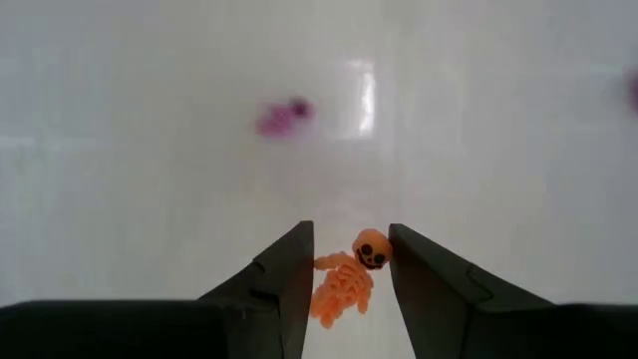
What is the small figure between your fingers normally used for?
It is typically used as a Halloween decoration.

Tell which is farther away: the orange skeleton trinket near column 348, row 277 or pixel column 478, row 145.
The farther one is pixel column 478, row 145.

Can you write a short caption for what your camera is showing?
A little orange skeleton between a robot's black gripper fingers.

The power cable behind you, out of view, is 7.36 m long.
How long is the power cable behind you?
7.36 m

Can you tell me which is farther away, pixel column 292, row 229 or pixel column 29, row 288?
It's pixel column 29, row 288.

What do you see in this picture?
My two dark gripper fingers are around a small orange skeleton figure with a black-marked face, above a shiny pale surface with blurry pink-purple and dark spots.

